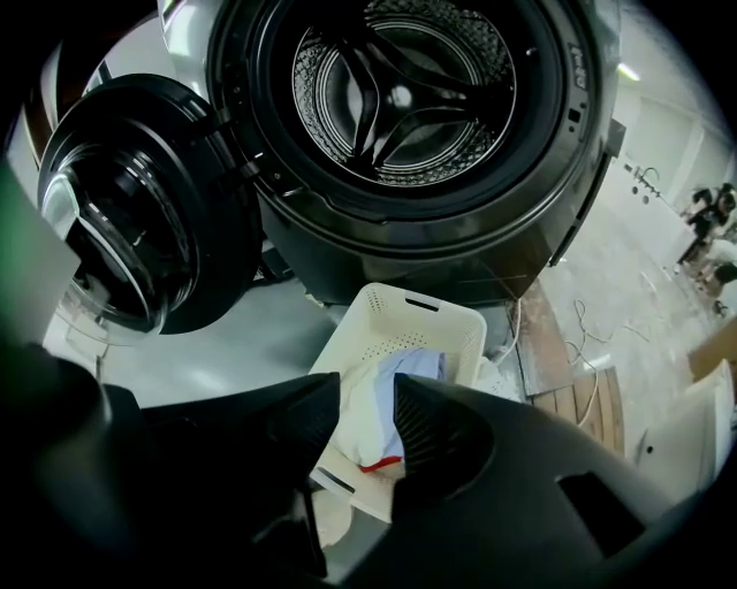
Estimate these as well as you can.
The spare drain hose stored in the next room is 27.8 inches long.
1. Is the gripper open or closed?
The gripper is open, with a gap between its fingers.
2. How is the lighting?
The room is brightly lit, but the gripper and the photo's edges are dark.
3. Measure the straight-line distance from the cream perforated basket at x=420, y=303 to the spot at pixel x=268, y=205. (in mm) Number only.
330
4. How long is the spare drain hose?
The spare drain hose is 27.8 inches long.
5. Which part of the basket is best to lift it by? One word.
Handles
